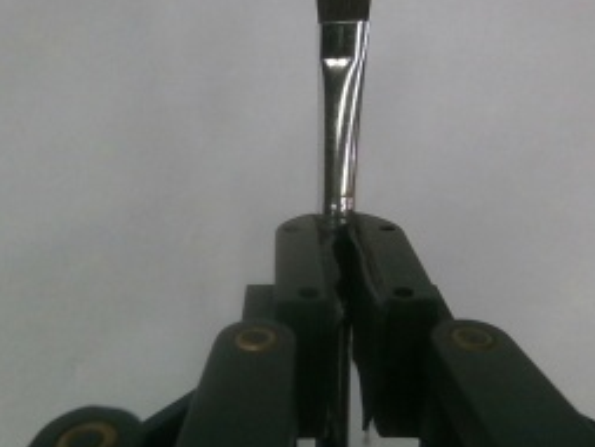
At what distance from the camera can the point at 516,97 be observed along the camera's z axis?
0.171m

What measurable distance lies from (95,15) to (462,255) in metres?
0.131

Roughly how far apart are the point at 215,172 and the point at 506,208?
93 millimetres

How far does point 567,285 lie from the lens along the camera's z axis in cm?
16.6

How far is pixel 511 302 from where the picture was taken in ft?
0.528

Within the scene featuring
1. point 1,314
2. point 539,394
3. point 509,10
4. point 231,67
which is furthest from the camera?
point 509,10

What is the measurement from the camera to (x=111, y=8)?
5.84 inches

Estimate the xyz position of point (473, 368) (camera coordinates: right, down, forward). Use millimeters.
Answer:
(23, 19, 67)

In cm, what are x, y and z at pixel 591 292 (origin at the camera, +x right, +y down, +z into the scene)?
(9.6, 2.3, 16.7)

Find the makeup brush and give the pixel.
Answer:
(342, 74)

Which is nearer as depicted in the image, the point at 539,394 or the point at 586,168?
the point at 539,394

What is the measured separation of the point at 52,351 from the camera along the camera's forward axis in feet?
0.437

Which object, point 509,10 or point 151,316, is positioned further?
point 509,10

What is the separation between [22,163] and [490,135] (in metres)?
0.142

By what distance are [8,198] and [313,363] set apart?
0.338ft

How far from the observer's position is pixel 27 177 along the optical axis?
13.8 cm

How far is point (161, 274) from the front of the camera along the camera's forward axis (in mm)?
141

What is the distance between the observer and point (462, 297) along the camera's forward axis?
15.8 centimetres
